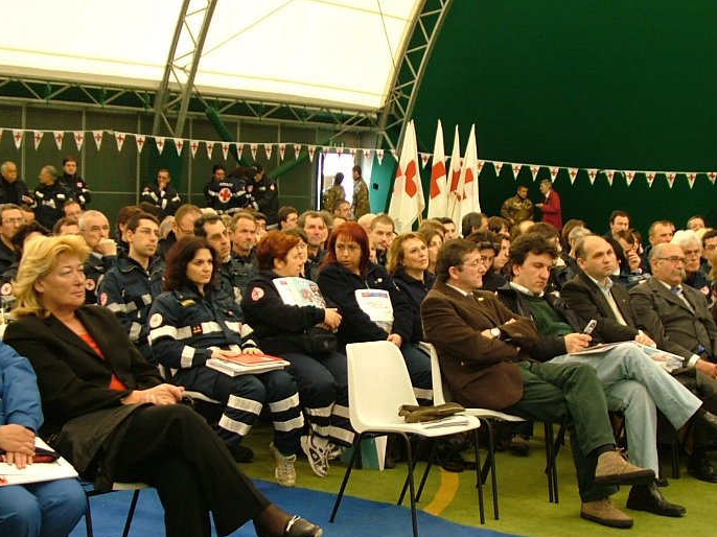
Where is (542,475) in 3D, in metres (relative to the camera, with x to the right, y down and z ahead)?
(0.95, 1.07, 6.36)

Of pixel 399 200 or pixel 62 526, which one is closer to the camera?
pixel 62 526

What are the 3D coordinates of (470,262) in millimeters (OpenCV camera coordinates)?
(528, -27, 5829)

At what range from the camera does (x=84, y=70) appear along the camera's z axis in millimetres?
16092

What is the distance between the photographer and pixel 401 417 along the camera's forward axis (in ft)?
17.5

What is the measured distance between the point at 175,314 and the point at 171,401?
1822 mm

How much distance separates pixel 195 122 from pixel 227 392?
41.0 feet

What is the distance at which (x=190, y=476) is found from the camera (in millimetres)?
3842

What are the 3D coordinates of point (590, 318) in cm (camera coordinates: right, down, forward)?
(117, 25, 620)

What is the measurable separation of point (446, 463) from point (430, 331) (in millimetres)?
988

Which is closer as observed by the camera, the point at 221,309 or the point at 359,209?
the point at 221,309

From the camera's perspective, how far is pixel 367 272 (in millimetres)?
6695

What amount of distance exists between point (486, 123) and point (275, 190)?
13.1 ft

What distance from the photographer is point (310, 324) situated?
636 centimetres

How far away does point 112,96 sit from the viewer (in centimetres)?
1675

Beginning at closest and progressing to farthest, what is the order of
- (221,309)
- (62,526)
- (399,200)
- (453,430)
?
(62,526)
(453,430)
(221,309)
(399,200)

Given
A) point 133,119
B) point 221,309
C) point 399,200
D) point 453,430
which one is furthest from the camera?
point 133,119

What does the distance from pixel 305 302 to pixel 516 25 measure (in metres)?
13.4

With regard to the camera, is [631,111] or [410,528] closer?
[410,528]

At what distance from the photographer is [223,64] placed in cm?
1714

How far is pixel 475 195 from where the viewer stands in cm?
1439

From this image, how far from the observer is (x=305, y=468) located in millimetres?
6434

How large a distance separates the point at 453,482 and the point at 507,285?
1025 mm
